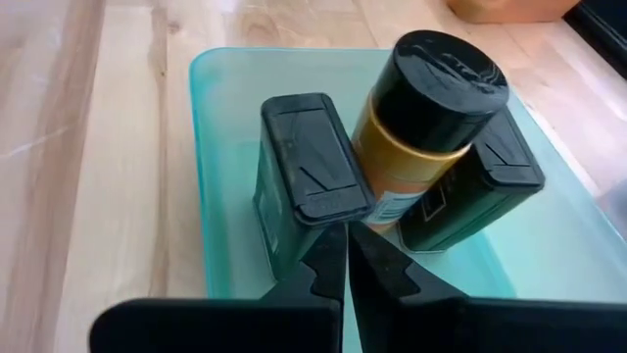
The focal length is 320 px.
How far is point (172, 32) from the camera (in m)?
0.26
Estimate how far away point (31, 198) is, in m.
0.17
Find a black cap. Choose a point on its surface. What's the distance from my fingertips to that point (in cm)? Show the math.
Where the fingertips would meet: at (346, 232), depth ≈ 10.9 cm
Black cap: at (430, 108), depth ≈ 10.4 cm
Forward = object depth − fingertip depth = 10.4 − 10.9 = -0.5 cm
Right of the fingertips ≈ 2.7 cm
Down from the fingertips ≈ -4.1 cm
Total distance = √(forward² + right² + down²) = √((-0.5)² + 2.7² + (-4.1)²) = 4.9 cm
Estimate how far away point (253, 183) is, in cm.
19.9
